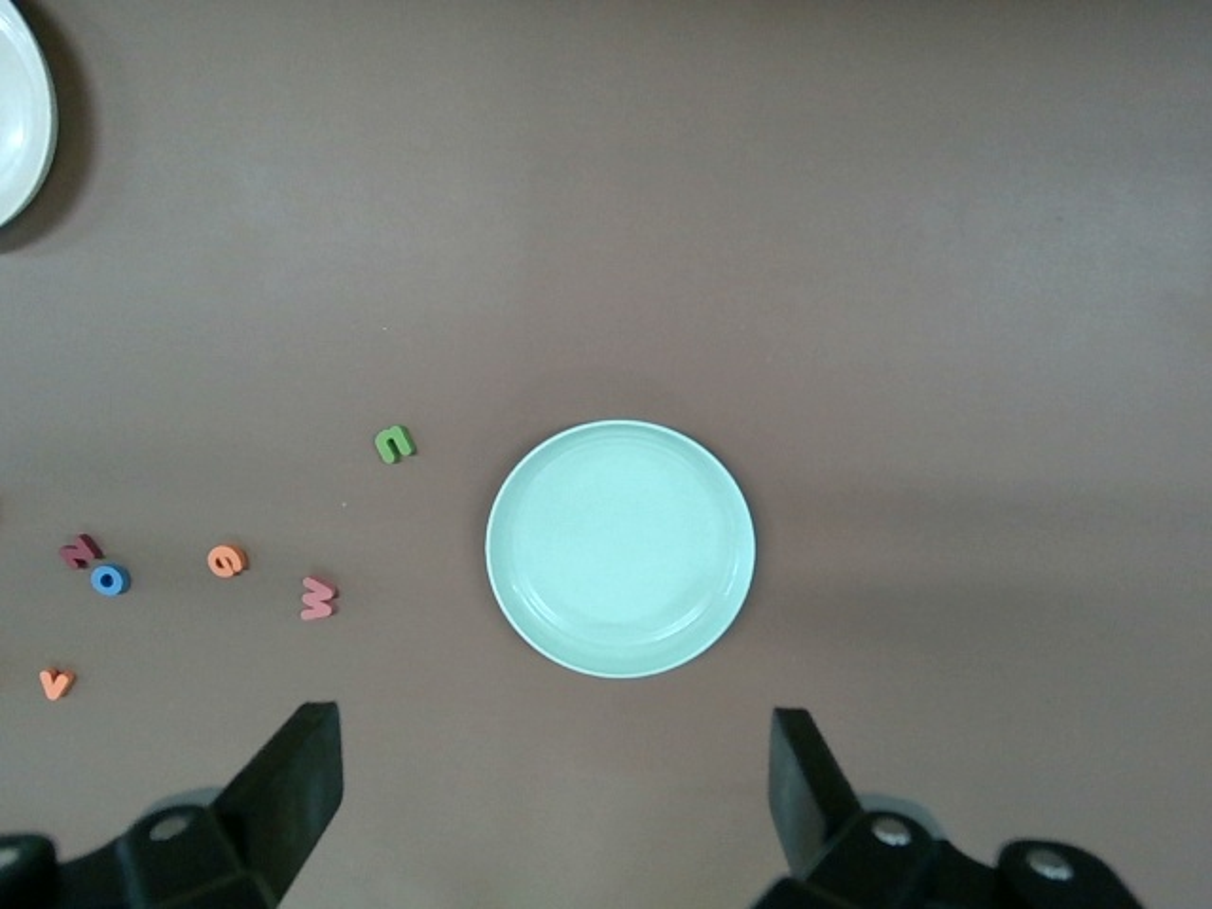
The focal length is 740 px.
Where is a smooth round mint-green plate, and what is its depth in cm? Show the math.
Location: (620, 548)
Edges: (487, 549), (754, 549)
Span in the image = 754 - 487 = 267 px
Actual span ≈ 19.9 cm
Distance from the camera = focal length * actual span / span in the image = 740 * 19.9 / 267 = 55.2 cm
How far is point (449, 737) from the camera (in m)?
0.602
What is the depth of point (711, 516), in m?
0.549
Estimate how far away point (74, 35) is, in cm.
51.4
